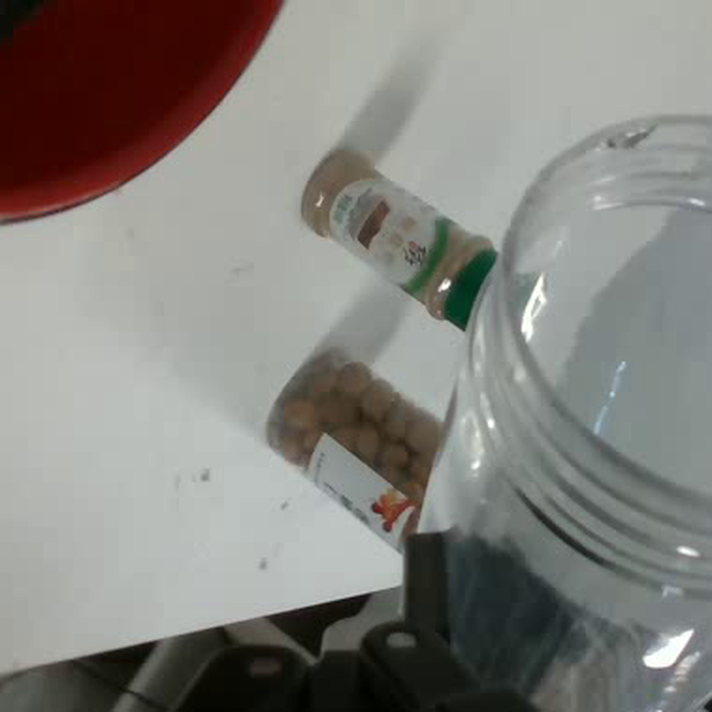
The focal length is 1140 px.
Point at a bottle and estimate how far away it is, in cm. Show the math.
Location: (437, 262)
Edges: (376, 270), (421, 202)
Apparent span = sqrt((421 - 376)^2 + (270 - 202)^2) = 82 px
Physical span ≈ 3.2 cm
Distance = focal length * physical span / apparent span = 1140 * 3.2 / 82 = 44.5 cm
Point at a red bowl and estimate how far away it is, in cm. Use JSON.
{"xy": [31, 127], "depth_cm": 27.5}
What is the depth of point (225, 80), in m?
0.294
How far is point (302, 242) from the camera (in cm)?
48.6
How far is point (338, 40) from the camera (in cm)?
42.5
